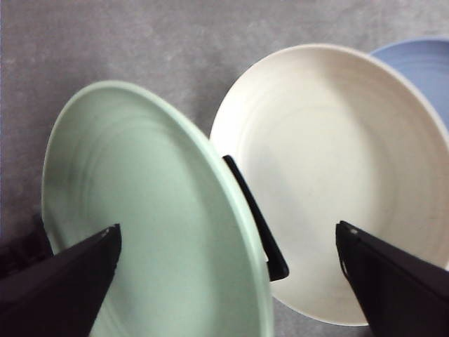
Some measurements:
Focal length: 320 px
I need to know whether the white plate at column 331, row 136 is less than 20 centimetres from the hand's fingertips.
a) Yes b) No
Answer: a
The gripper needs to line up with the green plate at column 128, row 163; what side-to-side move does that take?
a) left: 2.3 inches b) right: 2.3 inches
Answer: a
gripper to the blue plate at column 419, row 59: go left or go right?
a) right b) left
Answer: a
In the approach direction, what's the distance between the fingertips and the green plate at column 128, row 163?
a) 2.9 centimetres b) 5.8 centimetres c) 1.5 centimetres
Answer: b
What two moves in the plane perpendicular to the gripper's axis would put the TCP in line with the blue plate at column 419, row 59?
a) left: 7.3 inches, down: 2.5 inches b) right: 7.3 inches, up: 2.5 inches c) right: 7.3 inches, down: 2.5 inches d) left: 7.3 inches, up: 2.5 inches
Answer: b
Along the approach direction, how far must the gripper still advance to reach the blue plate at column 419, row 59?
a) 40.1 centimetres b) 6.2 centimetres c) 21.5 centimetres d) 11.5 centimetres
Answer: c
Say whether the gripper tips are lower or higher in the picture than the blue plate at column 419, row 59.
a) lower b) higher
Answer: a
